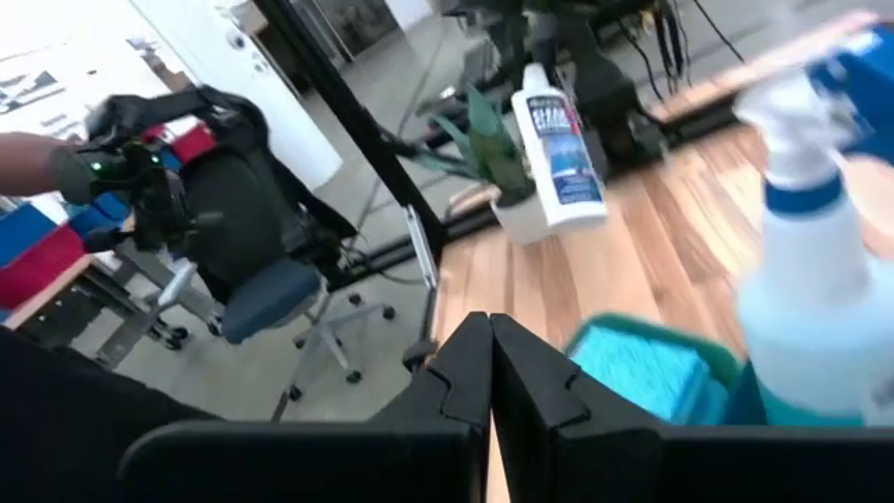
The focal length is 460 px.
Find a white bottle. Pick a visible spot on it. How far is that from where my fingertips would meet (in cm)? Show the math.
Where the fingertips would meet: at (492, 331), depth ≈ 10.9 cm
White bottle: at (569, 187), depth ≈ 41.8 cm
Ahead = object depth − fingertip depth = 41.8 − 10.9 = 30.9 cm
Right of the fingertips ≈ 10.1 cm
Down from the fingertips ≈ -7.9 cm
Distance = √(ahead² + right² + down²) = √(30.9² + 10.1² + (-7.9)²) = 33.5 cm
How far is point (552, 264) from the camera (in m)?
0.673
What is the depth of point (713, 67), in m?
2.614
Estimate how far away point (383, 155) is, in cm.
77.1
